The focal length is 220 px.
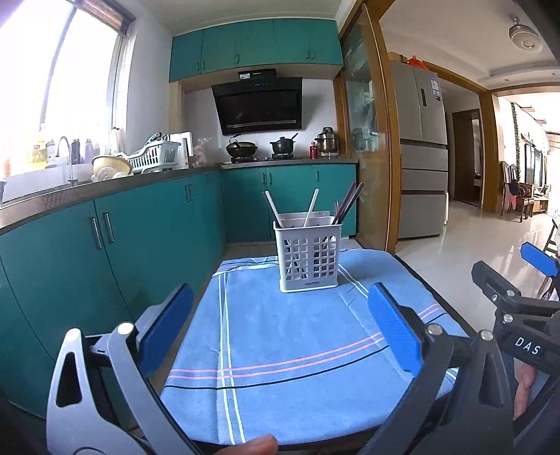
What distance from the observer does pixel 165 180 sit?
0.925m

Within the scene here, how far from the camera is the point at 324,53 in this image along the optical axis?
65.28 inches

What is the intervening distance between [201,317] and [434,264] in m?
1.792

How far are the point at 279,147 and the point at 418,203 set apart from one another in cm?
152.1

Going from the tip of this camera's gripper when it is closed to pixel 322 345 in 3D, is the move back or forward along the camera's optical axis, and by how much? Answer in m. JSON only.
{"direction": "forward", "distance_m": 0.187}

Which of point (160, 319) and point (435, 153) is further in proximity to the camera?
point (435, 153)

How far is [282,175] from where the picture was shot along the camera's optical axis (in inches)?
75.92

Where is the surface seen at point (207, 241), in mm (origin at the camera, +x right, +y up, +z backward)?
(-530, -138, -1496)

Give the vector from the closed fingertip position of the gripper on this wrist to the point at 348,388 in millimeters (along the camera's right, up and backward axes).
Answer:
(97, -199, -95)

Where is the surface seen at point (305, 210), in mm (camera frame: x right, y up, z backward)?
(238, 118, -2024)

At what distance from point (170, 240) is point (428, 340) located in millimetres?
1088

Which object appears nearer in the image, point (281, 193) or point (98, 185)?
point (98, 185)

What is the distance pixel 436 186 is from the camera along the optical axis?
5.850 feet

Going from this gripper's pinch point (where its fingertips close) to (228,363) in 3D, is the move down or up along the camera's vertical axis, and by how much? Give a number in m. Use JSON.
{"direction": "down", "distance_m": 0.191}

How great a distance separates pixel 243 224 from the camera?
80.77 inches

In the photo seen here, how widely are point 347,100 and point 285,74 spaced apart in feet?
2.427

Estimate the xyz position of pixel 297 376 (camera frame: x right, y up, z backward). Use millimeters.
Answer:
(26, -227, -257)

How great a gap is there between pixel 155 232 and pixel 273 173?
128.6 centimetres

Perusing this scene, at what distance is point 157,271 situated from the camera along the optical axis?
815mm

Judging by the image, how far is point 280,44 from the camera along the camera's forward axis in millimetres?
1625

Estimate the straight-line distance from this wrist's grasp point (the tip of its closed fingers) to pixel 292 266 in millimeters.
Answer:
343

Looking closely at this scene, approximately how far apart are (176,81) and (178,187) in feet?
5.030

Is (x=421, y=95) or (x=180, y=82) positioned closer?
(x=421, y=95)

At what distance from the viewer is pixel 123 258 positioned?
1.962ft

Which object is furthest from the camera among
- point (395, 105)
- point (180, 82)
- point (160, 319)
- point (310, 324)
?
point (180, 82)

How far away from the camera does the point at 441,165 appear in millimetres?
1722

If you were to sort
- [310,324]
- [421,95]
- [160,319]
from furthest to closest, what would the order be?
[421,95] > [310,324] > [160,319]
